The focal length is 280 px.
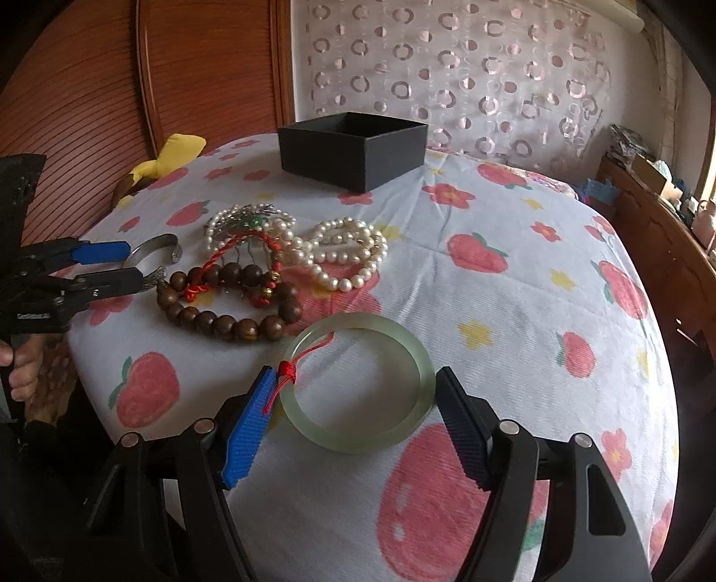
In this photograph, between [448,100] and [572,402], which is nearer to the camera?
[572,402]

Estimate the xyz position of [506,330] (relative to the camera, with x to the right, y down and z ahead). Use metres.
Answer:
(0.087, 0.017, 0.144)

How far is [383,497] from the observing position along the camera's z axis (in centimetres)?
8.9

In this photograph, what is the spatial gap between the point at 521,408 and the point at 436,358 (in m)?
0.052

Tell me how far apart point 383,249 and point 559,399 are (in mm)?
145

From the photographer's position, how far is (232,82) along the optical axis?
76.4 centimetres

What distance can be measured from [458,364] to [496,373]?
2.1cm

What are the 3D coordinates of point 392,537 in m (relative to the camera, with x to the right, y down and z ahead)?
(0.014, 0.090, 0.077)

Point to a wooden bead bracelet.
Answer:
[223,323]

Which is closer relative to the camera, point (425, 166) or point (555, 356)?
point (555, 356)

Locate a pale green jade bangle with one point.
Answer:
(416, 357)

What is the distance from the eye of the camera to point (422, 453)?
10.1cm

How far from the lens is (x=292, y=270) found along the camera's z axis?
0.177m

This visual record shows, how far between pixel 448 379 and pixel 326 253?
0.123 metres

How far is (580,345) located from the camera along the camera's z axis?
0.440ft

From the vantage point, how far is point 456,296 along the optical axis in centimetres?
16.2

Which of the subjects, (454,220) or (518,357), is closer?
(518,357)

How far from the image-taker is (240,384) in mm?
122

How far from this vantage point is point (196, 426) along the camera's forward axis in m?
0.066
